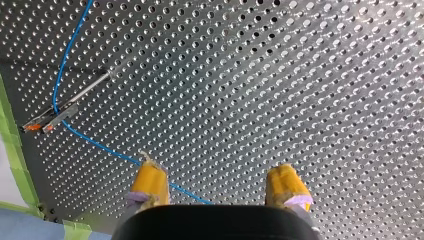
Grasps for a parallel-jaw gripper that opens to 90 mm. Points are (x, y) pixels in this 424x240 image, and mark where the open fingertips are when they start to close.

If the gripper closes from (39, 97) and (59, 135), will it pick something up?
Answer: Yes

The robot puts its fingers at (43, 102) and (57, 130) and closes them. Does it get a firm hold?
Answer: Yes

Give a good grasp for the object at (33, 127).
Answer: [[43, 104], [56, 129]]

